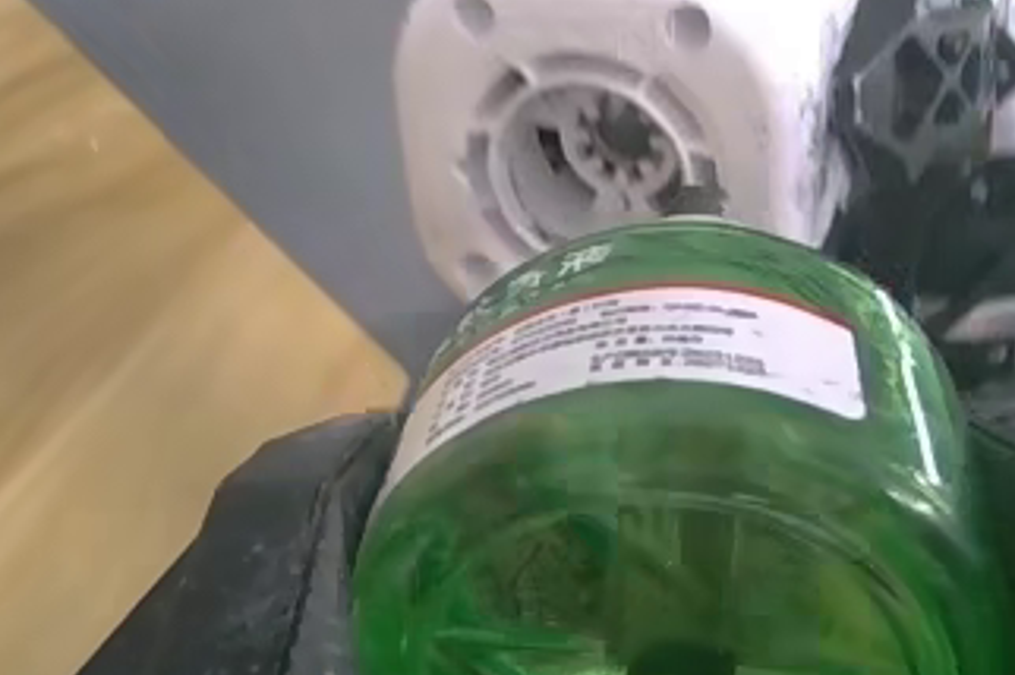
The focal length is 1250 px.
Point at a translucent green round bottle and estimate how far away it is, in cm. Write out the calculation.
Position in the image: (682, 622)
Endpoints: (358, 623), (972, 512)
Span in the image = √((972 − 358)² + (623 − 512)²) = 624 px
Real span ≈ 4.0 cm
Depth = focal length × real span / span in the image = 1250 × 4.0 / 624 = 8.0 cm
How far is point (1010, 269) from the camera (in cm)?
25.1
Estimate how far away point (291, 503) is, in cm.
8.1
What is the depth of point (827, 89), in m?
0.156
